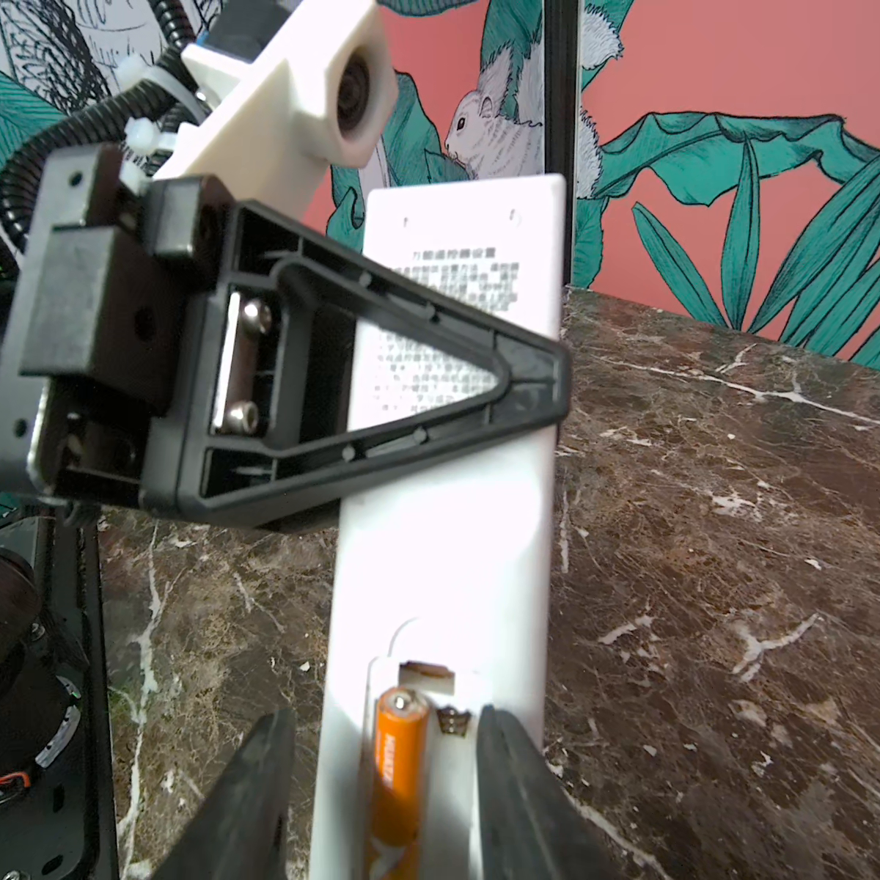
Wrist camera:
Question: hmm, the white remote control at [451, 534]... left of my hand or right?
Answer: right

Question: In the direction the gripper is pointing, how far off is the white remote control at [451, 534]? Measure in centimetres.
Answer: 2.8

